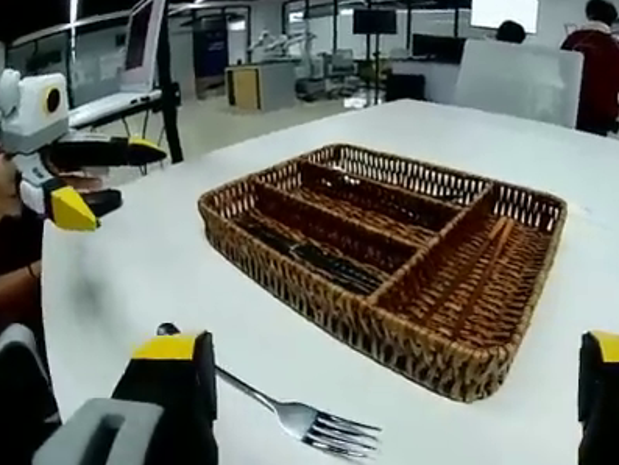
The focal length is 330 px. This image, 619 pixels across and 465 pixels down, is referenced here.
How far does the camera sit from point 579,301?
22.0 centimetres

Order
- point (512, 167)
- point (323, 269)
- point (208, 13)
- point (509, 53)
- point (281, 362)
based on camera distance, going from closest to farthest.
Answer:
point (281, 362), point (323, 269), point (512, 167), point (509, 53), point (208, 13)

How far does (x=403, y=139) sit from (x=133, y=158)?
1.765ft

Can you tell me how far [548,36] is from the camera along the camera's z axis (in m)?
2.69

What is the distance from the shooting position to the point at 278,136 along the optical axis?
2.494ft

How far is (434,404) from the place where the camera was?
0.602 feet

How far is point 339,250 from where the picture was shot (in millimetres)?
333

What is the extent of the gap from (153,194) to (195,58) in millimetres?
5755

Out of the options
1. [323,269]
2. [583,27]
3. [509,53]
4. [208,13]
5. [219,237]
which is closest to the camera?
[323,269]

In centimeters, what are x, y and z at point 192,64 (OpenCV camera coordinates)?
(-228.3, -288.9, 519.4)

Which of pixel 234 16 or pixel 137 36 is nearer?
pixel 137 36

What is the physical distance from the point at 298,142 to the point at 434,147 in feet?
0.95

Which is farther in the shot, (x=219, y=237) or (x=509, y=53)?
(x=509, y=53)

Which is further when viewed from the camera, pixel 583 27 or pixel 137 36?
pixel 583 27

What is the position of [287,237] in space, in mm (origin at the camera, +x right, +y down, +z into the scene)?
(-24, 6, 367)

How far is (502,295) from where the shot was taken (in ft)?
0.81

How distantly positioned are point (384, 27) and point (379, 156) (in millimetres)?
3363

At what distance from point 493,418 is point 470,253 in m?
0.18

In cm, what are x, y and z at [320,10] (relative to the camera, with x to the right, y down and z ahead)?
(-1.0, -370.9, 468.9)

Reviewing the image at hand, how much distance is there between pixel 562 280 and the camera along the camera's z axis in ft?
0.82

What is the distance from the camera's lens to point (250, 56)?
197.81 inches

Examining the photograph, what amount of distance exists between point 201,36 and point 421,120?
5.76 m

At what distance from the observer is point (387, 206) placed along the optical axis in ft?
1.24
